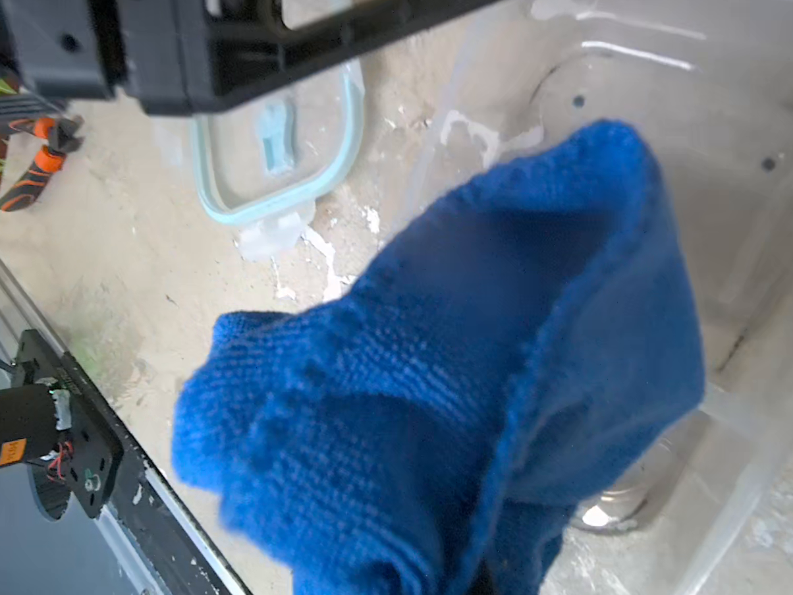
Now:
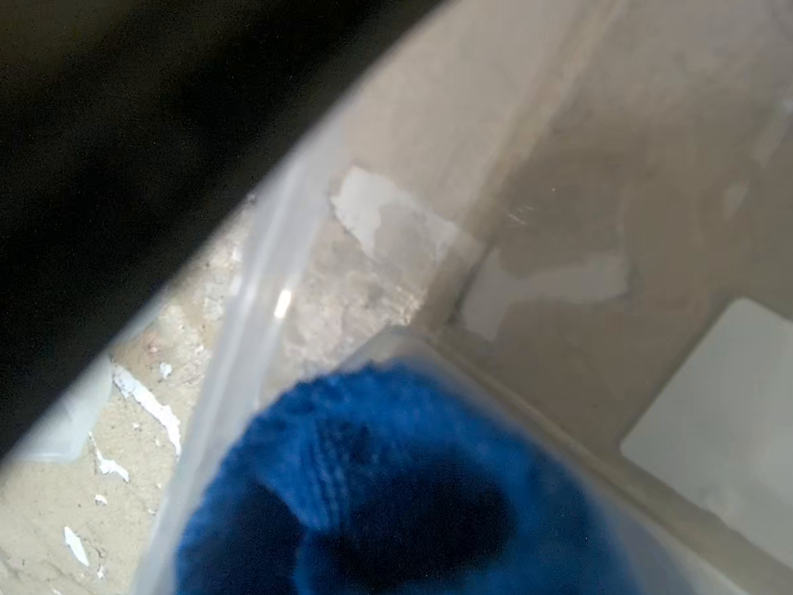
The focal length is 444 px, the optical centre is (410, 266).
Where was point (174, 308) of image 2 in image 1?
[344, 186]
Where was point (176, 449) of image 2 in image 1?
[328, 268]
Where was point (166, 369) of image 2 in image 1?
[333, 221]
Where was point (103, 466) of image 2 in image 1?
[279, 293]
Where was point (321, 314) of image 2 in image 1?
[418, 175]
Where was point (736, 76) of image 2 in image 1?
[573, 59]
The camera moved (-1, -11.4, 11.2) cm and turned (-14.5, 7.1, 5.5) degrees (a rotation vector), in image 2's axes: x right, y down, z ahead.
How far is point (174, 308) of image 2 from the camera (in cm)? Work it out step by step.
Same point in image 1: (344, 186)
Lens distortion: small
With the camera's turn undone = (344, 186) rotated by (14.5, -7.1, -5.5) degrees = (264, 68)
Disparity in y = 68 - 308 = -240 px
Pixels from centre = 68 - 266 = -198 px
Depth = (focal length * move down - pixels from centre * move ahead) / disparity = (444 * (-11.4) - (-198) * 11.2) / (-240) = (-5061.6 - (-2217.6)) / (-240) = -2844 / (-240) = 11.8 cm
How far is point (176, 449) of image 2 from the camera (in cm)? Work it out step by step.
Same point in image 1: (328, 268)
Lens distortion: small, but non-square pixels can throw off triangulation
Depth: about 14.3 cm
